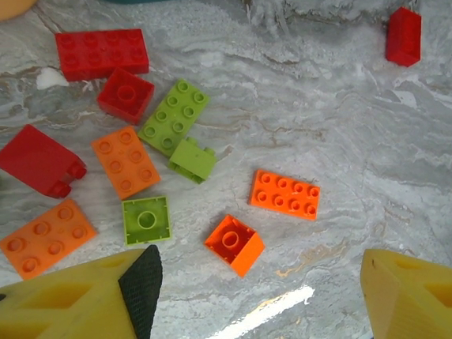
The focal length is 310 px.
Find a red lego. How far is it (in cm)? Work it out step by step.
Position in the image: (33, 157)
Edges: (27, 184), (56, 142)
Apparent span = √((56 − 27)² + (184 − 142)²) = 51 px
Physical span ≈ 3.1 cm
Distance from the camera = focal length × physical span ÷ apparent span = 310 × 3.1 ÷ 51 = 18.8 cm
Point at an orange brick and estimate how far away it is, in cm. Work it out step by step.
Position in the image: (50, 236)
Edges: (34, 220), (61, 259)
Apparent span = √((61 − 34)² + (259 − 220)²) = 47 px
Physical span ≈ 3.1 cm
Distance from the camera = focal length × physical span ÷ apparent span = 310 × 3.1 ÷ 47 = 20.4 cm
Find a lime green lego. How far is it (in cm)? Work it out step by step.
Position in the image: (181, 107)
Edges: (153, 146), (194, 87)
Apparent span = √((194 − 153)² + (146 − 87)²) = 72 px
Physical span ≈ 6.2 cm
Distance from the camera = focal length × physical span ÷ apparent span = 310 × 6.2 ÷ 72 = 26.7 cm
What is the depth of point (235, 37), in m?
0.305
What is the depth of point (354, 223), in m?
0.304
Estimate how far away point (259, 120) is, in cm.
29.4
